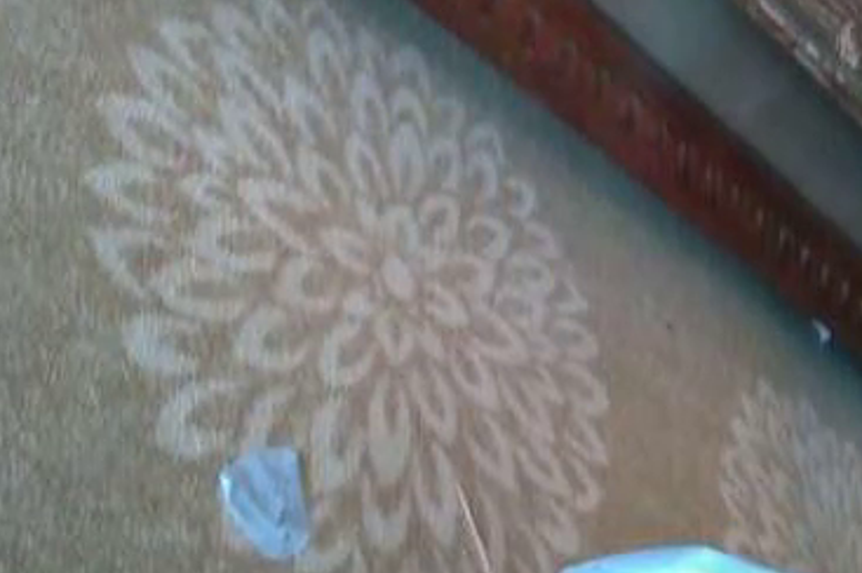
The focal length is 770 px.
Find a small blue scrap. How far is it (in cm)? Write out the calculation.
Position in the image: (264, 501)
Edges: (226, 513), (305, 498)
Apparent size = √((305 - 226)² + (513 - 498)²) = 80 px
Real size ≈ 4.7 cm
Depth = focal length × real size / apparent size = 770 × 4.7 / 80 = 45.2 cm
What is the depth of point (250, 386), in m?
0.486
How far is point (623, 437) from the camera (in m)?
0.717
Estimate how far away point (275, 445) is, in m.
0.483
